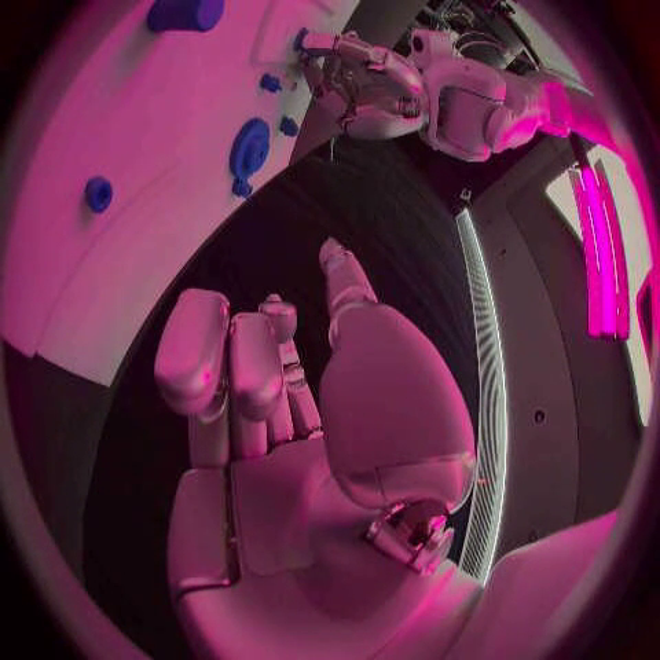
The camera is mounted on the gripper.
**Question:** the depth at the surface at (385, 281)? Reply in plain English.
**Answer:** The camera is 0.912 metres from the surface at (385, 281).

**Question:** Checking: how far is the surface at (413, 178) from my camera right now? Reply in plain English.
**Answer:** Somewhere near 1.610 metres.

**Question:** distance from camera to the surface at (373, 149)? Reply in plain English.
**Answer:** 1.338 metres or so.

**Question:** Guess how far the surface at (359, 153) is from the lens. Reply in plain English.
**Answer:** I'd say 1.181 metres.

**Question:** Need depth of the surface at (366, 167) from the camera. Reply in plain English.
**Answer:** It's roughly 1.156 metres from the lens.

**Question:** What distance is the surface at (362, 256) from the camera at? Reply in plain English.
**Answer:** Around 0.860 metres.

